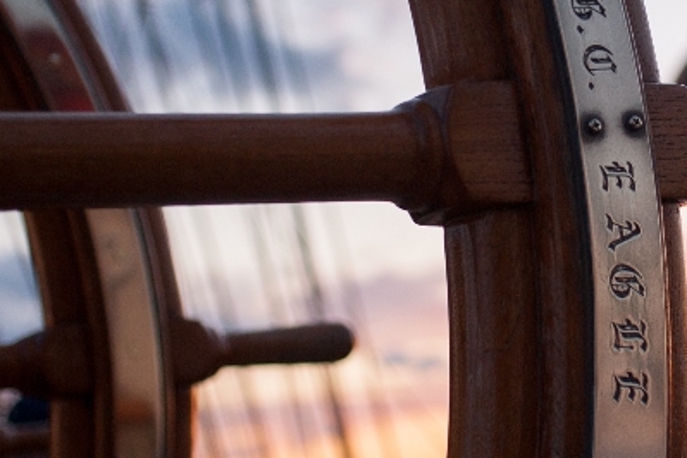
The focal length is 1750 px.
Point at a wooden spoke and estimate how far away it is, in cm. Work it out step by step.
Pixel: (253, 348)
Edge pixels: (173, 355), (353, 340)
Apparent size = √((353 - 173)² + (355 - 340)²) = 181 px
Real size ≈ 20.2 cm
Depth = focal length · real size / apparent size = 1750 · 20.2 / 181 = 195.3 cm
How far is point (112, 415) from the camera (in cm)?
178.7
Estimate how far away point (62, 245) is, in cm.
181.0
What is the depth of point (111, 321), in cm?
179.4
